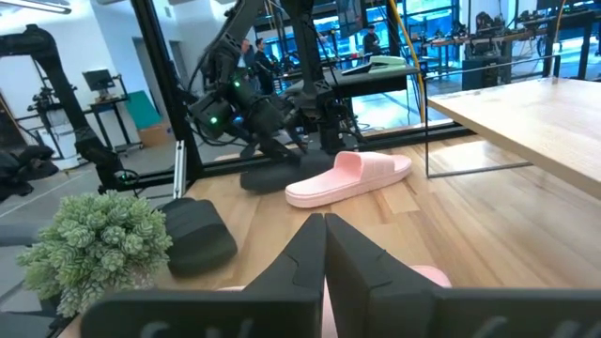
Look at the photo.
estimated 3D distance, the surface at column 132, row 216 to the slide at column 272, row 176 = 33.0 centimeters.
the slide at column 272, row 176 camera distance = 64.1 centimeters.
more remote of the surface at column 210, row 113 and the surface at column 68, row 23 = The surface at column 68, row 23.
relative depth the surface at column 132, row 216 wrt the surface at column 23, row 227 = -39.5 centimeters.
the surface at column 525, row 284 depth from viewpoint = 30.3 centimeters.
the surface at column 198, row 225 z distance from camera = 42.8 centimeters.
